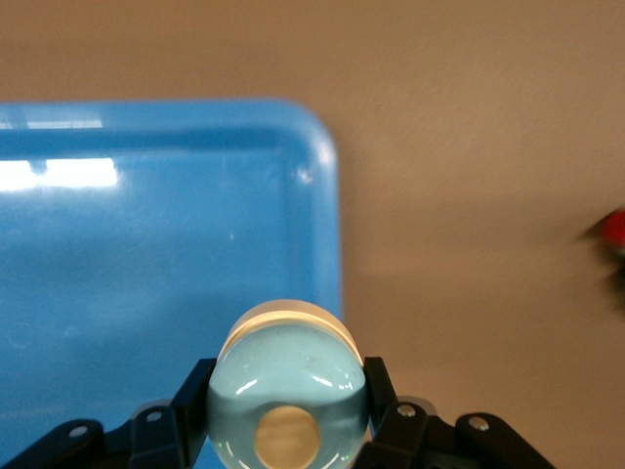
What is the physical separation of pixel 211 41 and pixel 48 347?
0.706 feet

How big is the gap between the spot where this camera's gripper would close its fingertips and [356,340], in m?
0.10

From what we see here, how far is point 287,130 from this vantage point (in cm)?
20.7

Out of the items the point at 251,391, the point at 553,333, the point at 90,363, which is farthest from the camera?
the point at 553,333

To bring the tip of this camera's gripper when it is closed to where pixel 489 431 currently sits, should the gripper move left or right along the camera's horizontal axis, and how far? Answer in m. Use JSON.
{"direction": "right", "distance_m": 0.058}

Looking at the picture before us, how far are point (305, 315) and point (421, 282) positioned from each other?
136 millimetres

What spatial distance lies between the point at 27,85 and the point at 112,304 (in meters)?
0.14

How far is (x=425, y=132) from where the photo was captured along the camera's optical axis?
0.25 metres

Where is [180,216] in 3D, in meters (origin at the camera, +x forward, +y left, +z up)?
(0.234, 0.084, 0.012)

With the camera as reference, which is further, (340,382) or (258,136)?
(258,136)

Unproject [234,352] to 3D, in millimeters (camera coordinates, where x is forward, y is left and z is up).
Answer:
(133, 28, -41)

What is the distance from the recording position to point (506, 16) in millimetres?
243

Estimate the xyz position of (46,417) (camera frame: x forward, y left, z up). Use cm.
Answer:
(24.0, 17.2, -11.6)

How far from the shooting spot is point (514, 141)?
0.830ft

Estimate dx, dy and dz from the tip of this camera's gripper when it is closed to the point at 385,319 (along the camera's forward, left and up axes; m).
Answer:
(0.095, -0.059, 0.002)

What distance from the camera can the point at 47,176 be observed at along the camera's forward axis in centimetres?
22.4

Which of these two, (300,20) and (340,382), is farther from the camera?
(300,20)

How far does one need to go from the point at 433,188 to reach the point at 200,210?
0.496 feet

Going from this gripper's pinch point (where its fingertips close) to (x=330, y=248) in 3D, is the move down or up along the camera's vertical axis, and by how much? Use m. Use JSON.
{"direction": "up", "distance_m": 0.052}

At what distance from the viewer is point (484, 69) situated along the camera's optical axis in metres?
0.25

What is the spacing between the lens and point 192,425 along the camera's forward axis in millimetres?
122

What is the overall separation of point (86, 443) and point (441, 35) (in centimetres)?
27.1

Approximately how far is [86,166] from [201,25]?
10.9 centimetres

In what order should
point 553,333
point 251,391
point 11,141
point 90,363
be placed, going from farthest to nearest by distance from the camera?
point 553,333 > point 90,363 > point 11,141 > point 251,391

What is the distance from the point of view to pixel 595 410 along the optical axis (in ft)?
0.93

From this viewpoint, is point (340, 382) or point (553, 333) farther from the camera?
point (553, 333)

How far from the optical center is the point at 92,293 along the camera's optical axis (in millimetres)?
234
